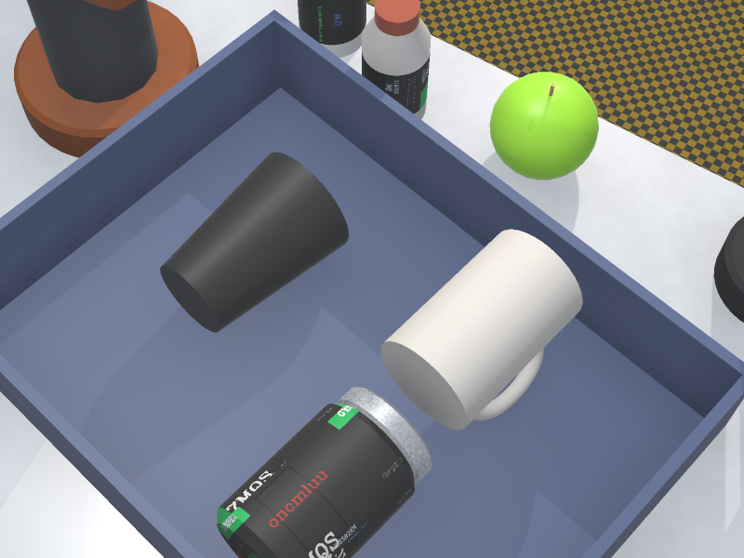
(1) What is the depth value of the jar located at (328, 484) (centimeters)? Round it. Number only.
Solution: 66
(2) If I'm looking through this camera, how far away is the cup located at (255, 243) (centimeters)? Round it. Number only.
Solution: 74
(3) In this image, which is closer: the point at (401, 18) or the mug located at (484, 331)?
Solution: mug located at (484, 331)
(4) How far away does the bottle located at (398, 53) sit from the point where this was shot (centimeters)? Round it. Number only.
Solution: 80
